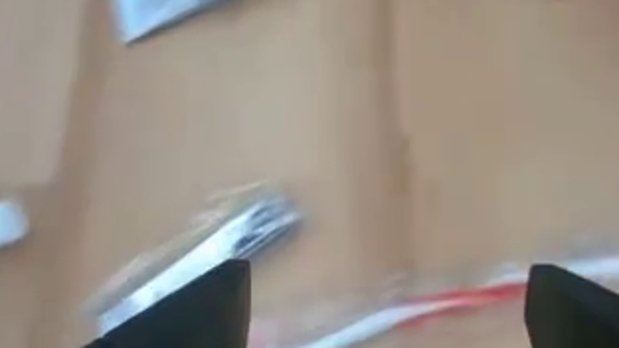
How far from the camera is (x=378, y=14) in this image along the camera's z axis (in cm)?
27.9

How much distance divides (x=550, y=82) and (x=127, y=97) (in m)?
0.17

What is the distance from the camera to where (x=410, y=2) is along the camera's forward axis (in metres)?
0.28

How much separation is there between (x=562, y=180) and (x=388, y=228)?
2.70 inches

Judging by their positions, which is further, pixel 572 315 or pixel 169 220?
pixel 169 220

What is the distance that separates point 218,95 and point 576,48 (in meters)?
0.15

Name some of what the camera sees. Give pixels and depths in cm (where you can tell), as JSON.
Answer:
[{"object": "red-toned wrapped toothbrush", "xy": [445, 309], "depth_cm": 22.2}, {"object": "packet", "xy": [198, 261]}]

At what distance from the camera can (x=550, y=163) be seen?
9.53 inches

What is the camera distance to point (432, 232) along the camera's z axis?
235mm

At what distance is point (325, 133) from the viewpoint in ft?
0.84

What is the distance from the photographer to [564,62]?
260 millimetres

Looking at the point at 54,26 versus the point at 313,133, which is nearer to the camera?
the point at 313,133

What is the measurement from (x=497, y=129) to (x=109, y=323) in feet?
0.53

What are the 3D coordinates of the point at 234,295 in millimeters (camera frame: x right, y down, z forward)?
(-10, 17, 92)

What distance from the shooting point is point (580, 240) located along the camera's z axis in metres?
0.23

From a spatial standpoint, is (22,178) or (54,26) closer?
(22,178)

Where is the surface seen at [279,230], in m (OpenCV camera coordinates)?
(-0.010, 0.020, 0.234)

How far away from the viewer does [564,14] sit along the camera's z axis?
0.27m
